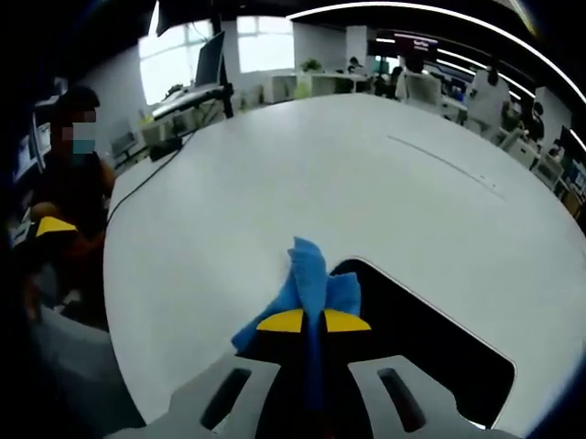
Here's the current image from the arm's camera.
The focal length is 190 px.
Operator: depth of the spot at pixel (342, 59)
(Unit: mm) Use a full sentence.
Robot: In camera coordinates, the spot at pixel (342, 59) has a depth of 4600 mm.
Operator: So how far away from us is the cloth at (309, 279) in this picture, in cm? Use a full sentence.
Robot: From where the picture was taken, the cloth at (309, 279) is about 11.6 cm away.
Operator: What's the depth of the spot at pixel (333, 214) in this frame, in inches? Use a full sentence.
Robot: The distance from the camera to the spot at pixel (333, 214) is 8.0 in.
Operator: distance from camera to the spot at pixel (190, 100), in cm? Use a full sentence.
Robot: The distance from the camera to the spot at pixel (190, 100) is 48.5 cm.
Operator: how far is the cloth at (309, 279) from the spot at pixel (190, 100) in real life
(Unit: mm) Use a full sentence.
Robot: The segment joining the spot at pixel (190, 100) and the cloth at (309, 279) has a length of 710 mm.
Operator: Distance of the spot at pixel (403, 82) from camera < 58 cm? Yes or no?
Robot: no
